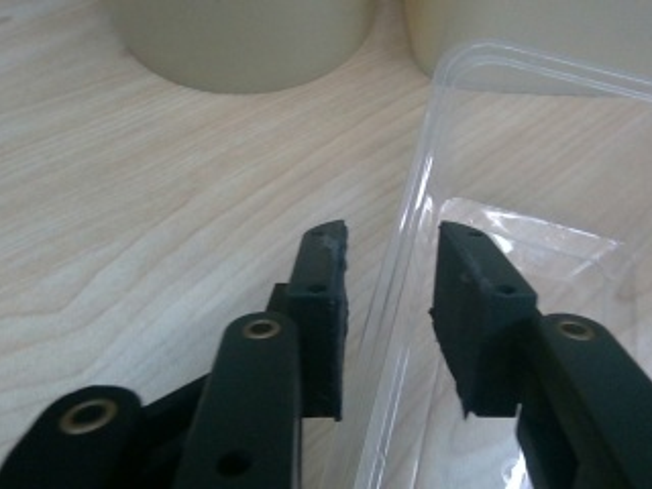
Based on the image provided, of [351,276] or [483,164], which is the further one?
[483,164]

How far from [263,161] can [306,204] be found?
0.093 ft

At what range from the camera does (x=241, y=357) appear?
6.7cm

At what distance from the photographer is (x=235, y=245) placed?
0.571ft

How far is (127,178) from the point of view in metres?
0.187

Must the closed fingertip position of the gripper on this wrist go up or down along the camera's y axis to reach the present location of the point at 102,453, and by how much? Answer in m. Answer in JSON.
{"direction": "down", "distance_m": 0.017}

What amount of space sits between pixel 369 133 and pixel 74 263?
131 millimetres

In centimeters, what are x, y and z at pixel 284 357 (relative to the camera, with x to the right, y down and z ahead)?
(-0.6, 1.7, 6.6)

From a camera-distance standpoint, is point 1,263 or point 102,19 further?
point 102,19

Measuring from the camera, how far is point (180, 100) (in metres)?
0.207

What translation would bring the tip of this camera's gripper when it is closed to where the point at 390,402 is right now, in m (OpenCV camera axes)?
(0.006, 0.045, 0.034)

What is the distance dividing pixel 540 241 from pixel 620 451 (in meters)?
0.147

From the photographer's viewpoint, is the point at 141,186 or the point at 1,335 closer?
the point at 1,335

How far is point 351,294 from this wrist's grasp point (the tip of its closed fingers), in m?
0.054

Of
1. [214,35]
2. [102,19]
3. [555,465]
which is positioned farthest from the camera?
[102,19]

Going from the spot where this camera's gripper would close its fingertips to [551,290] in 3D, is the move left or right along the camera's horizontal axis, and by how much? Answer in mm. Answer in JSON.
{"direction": "right", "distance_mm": 73}

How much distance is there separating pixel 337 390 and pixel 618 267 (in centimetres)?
15.0

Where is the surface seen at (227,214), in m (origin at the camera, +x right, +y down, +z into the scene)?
(-0.039, -0.012, 0.180)

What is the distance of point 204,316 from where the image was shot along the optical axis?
161 millimetres

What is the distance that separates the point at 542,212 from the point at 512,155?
2.9cm

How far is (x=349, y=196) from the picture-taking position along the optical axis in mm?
185

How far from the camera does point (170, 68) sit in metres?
0.204

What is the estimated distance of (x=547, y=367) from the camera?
65 millimetres

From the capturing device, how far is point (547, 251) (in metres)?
0.178

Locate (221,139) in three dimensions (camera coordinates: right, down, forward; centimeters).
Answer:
(-4.6, -4.6, 19.7)

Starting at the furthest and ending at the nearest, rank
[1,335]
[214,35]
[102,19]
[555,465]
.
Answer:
1. [102,19]
2. [214,35]
3. [1,335]
4. [555,465]

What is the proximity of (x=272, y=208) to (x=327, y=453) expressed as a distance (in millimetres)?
95
